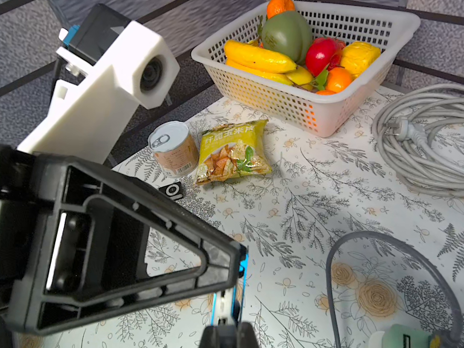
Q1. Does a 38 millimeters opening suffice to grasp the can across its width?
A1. no

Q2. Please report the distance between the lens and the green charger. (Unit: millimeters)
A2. about 232 millimeters

